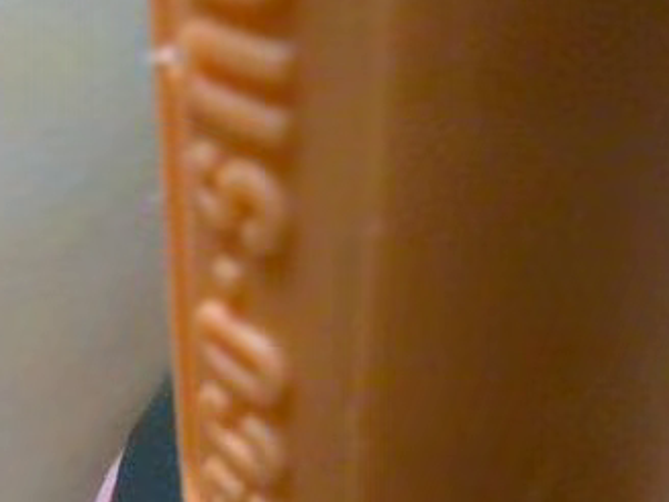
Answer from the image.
Compute the depth of the surface at (380,235) in camera coordinates.
Answer:
4.9 cm
How far back from the lens is the surface at (35,149)?
Answer:
48.8 cm
What's the z-distance of the surface at (70,25) from the camera?
Answer:
46.5 cm
Where along the depth axis is the surface at (555,17), counting from the camera?
Answer:
4.3 cm
Determine whether the surface at (262,217) is positioned at a distance of less than 4 cm from the camera.
Answer:
no
Depth to the surface at (423,433), please.
Answer:
5.4 cm
From the surface at (262,217), how far is the surface at (35,149)?
Answer:
47.4 cm
